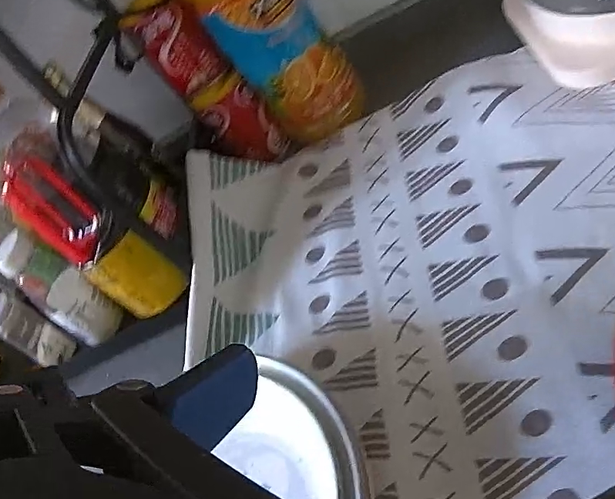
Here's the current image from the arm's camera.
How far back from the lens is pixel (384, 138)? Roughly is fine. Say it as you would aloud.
four hundred fifty-eight millimetres

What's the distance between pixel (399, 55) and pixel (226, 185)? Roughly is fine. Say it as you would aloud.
one hundred ninety-two millimetres

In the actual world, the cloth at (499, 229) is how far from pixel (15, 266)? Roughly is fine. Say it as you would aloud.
three hundred ninety-three millimetres

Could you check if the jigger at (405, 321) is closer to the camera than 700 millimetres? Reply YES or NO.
jigger not found

